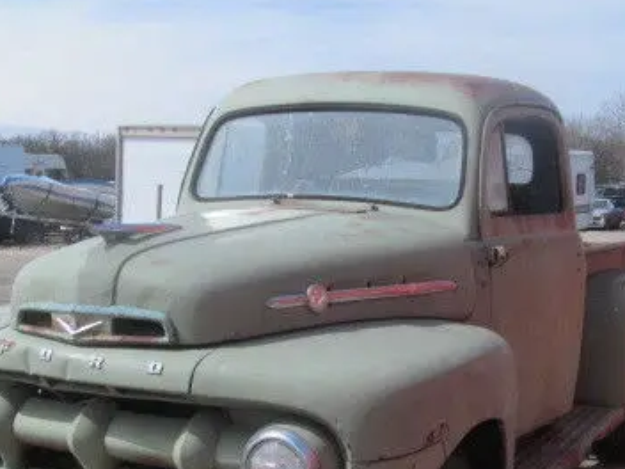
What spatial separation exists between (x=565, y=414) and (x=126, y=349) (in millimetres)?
2808

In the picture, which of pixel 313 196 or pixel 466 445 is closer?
pixel 466 445

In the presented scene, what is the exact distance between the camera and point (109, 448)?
3582 mm

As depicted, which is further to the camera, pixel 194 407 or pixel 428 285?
pixel 428 285

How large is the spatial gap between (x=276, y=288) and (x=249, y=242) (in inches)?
11.6

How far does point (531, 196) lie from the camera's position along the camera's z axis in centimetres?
516

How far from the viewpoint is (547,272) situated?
5.12 meters

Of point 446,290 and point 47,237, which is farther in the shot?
point 47,237

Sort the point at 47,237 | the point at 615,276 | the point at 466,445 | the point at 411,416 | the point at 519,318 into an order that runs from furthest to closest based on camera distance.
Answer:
the point at 47,237, the point at 615,276, the point at 519,318, the point at 466,445, the point at 411,416

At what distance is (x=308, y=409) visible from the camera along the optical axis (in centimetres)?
326

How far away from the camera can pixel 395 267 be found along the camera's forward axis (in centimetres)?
414

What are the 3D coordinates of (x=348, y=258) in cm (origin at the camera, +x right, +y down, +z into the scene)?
(13, 9, 403)

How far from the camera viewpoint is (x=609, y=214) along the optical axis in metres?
42.2

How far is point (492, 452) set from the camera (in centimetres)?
411

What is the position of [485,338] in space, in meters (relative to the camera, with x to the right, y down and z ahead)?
(0.64, 0.38, 4.03)

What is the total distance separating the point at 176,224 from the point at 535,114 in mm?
2000

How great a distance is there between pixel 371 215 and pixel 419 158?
41 centimetres

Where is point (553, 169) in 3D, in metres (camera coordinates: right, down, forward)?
(1.18, -0.32, 5.42)

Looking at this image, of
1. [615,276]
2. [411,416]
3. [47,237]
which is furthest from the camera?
[47,237]

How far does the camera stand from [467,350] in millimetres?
3823

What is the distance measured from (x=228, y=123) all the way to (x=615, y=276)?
249 cm

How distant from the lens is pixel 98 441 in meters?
3.59

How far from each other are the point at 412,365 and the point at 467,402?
300mm
